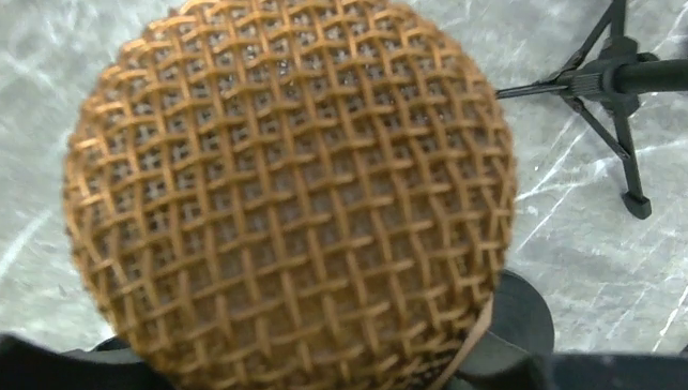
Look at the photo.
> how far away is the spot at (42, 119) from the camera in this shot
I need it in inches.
10.9 inches
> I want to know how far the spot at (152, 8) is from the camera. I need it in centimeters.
27.1 centimeters
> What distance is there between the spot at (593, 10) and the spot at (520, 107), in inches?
3.0 inches
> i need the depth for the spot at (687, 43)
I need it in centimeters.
30.6 centimeters
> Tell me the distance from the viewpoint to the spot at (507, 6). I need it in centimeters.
29.1 centimeters
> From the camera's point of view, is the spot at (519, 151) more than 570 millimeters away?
no
